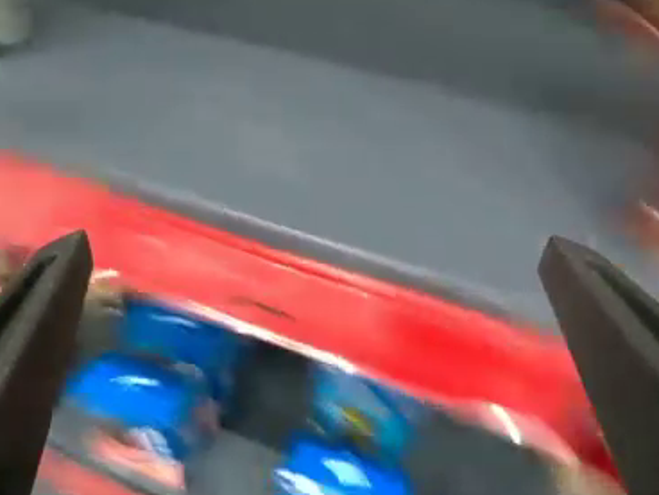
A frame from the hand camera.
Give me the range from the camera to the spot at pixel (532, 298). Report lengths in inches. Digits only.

8.8

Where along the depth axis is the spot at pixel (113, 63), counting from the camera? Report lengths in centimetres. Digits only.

32.2

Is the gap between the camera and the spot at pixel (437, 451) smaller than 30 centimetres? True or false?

false

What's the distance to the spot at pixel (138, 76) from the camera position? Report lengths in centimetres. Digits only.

31.5

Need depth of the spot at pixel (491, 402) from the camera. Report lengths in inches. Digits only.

9.1

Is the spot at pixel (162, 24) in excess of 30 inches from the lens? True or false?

false

